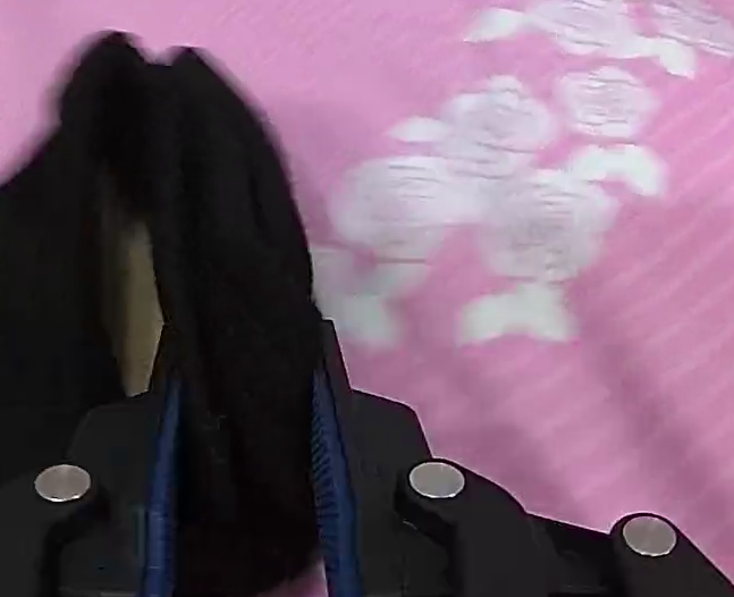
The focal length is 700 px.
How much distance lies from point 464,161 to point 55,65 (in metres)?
0.153

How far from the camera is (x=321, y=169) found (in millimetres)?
179

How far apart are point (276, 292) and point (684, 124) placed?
4.31 inches

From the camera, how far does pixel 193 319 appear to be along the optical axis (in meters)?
0.116

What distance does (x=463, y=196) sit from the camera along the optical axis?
0.165m

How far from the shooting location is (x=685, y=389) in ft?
0.438

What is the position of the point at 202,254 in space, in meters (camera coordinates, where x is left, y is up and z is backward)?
(0.029, 0.008, -0.123)

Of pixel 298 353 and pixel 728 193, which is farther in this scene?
pixel 728 193

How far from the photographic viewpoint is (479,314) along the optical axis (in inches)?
6.01

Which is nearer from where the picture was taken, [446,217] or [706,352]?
[706,352]

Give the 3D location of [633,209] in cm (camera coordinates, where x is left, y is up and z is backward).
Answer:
(-6.1, 1.8, -15.1)

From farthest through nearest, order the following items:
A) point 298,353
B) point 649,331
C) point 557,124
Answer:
point 557,124, point 649,331, point 298,353

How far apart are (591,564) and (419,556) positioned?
22 mm

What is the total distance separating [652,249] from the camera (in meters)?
0.147

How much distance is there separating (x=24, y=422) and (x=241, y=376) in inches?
2.98

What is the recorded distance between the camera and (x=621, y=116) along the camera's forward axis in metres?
0.163

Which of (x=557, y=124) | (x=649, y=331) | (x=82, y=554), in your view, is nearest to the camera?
(x=82, y=554)

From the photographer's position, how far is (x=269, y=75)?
0.196 m

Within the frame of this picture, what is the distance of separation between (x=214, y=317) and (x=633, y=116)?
113 millimetres

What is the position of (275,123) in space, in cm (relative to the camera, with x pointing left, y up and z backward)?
(2.5, 4.8, -18.9)

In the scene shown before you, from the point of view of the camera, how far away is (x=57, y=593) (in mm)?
66

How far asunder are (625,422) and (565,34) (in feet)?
0.345

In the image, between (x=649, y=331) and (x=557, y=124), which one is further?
(x=557, y=124)
